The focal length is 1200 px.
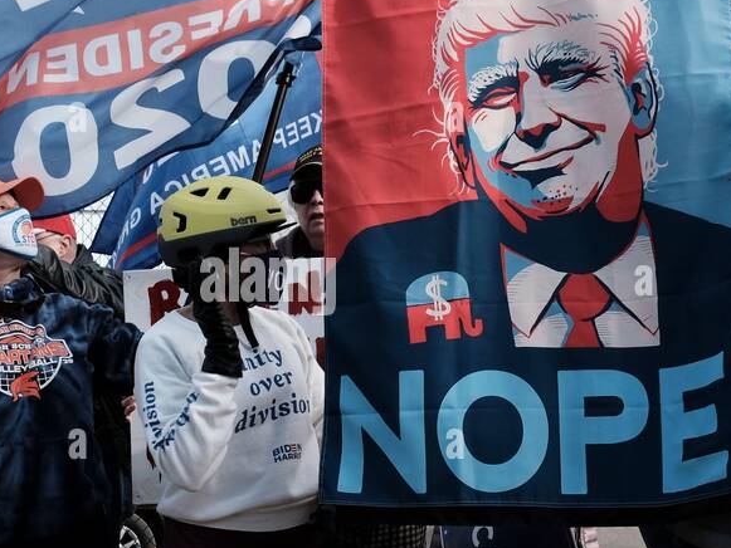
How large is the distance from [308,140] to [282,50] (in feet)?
3.99

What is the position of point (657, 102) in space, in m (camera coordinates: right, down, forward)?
(0.66, -0.39, 2.81)

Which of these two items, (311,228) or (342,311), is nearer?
(342,311)

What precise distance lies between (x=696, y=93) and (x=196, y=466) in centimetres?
148

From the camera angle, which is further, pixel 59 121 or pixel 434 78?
pixel 59 121

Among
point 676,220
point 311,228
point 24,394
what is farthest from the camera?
point 311,228

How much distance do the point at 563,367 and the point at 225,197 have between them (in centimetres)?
103

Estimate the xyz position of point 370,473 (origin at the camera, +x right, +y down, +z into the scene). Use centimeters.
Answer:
(1, 46, 275)

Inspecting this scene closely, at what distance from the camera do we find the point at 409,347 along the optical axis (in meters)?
2.79

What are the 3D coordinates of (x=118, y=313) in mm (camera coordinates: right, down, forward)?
(-950, 152, 4546)

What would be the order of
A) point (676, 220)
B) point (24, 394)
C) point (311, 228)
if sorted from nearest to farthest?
1. point (676, 220)
2. point (24, 394)
3. point (311, 228)

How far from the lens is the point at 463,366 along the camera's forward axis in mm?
2768

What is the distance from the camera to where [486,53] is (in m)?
2.91

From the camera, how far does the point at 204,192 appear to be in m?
3.26

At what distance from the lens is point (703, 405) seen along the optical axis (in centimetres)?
260

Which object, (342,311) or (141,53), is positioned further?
(141,53)

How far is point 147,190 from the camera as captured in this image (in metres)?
6.12

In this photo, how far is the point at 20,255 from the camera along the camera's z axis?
3.49 metres

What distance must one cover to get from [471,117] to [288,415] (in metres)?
0.92

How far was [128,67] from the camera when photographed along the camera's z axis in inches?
187

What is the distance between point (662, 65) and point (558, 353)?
71cm

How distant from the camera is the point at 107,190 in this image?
4.54m

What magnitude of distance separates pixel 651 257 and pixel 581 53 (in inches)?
20.3
